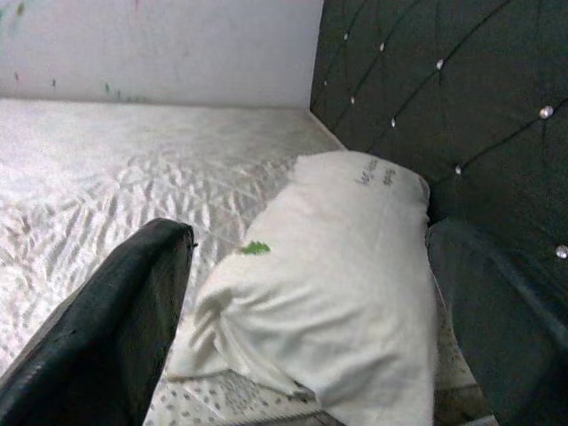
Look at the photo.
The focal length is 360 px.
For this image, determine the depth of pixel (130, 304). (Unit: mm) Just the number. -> 64
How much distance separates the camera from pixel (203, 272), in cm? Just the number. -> 64.7
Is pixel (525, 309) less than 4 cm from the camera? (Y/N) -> N
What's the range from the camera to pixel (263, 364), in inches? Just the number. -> 18.6
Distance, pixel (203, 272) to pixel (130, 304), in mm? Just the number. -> 602
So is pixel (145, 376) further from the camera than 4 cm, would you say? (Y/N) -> Y
